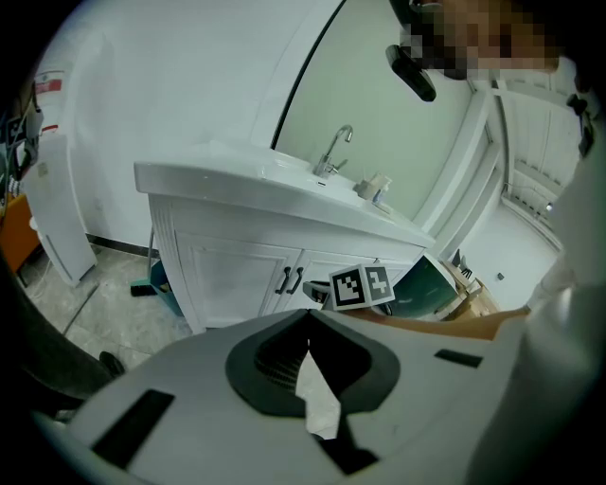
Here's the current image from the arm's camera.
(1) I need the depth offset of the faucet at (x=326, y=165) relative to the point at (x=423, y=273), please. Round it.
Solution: -5 inches
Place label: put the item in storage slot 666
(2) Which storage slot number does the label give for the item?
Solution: Slot 666
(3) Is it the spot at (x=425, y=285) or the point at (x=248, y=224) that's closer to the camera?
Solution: the point at (x=248, y=224)
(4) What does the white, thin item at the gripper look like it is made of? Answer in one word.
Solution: Paper
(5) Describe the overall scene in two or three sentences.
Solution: A wide-angle view shows a room with a white vanity cabinet, a sink with a metal faucet, and a large mirror behind it. The floor has grey marbled tiles, and a cube with black and white marker patterns is in front of the cabinet. A grey and black gripper fills the lower part of the view, and part of a person with a blurred face is at the top right.
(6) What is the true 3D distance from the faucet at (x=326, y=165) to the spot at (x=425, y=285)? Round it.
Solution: 39 inches
